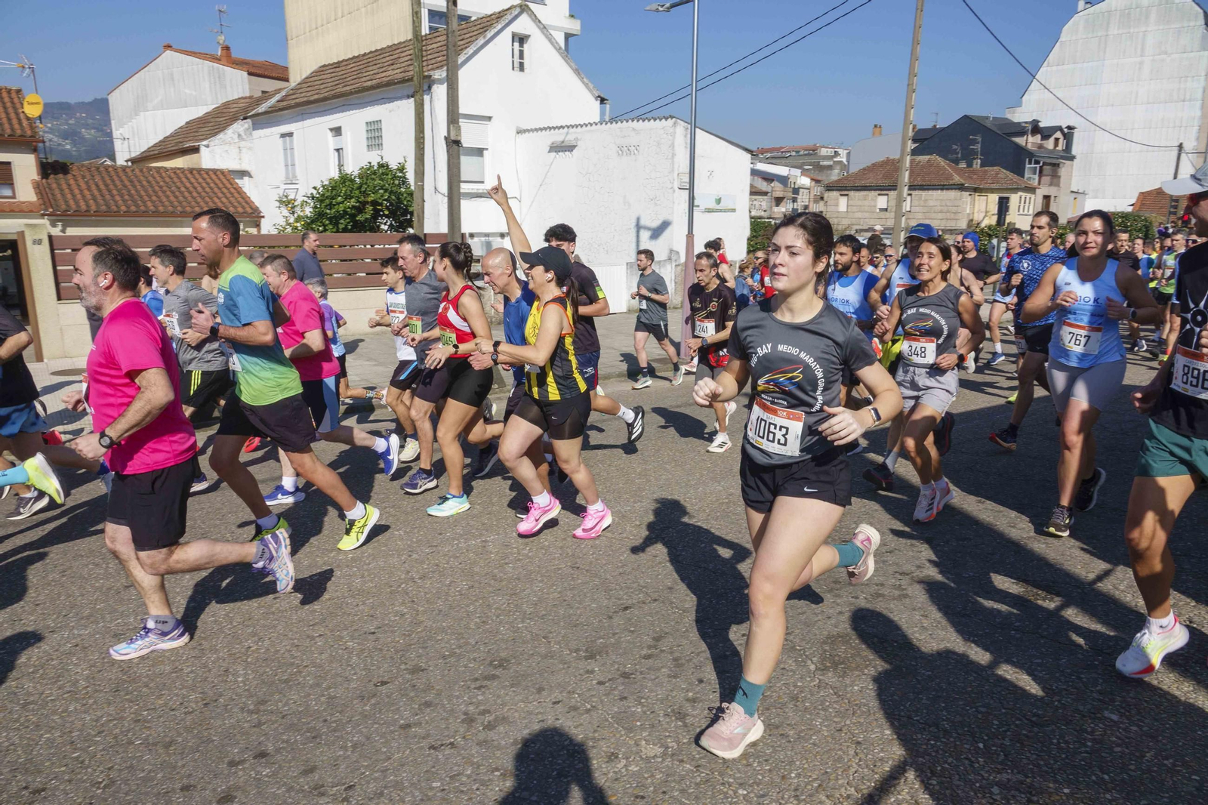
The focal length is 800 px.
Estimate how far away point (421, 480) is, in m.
5.354
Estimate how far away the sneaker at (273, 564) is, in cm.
318.8
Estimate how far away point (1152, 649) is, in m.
2.735
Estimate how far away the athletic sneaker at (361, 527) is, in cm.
436.6
